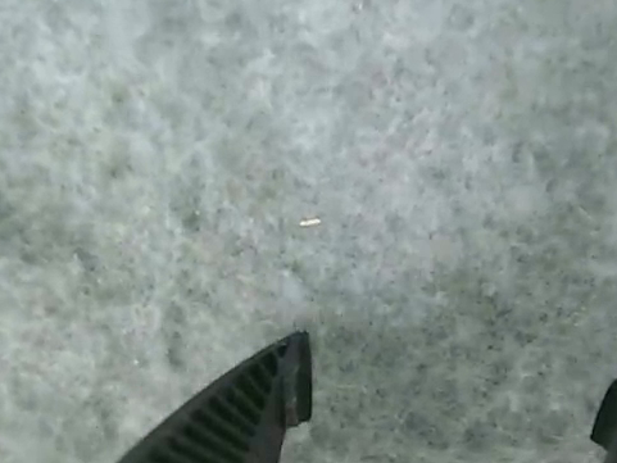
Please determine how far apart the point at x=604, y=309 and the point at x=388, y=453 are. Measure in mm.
around 60 millimeters
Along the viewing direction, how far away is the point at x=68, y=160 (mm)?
around 118 millimeters
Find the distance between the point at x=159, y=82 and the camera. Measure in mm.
around 119 millimeters
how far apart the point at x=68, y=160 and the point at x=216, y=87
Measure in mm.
around 32 millimeters
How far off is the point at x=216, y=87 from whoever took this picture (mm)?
around 120 millimeters
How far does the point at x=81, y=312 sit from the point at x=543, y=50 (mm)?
around 111 millimeters
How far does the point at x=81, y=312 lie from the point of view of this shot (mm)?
around 119 millimeters
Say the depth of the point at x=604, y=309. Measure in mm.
around 129 millimeters
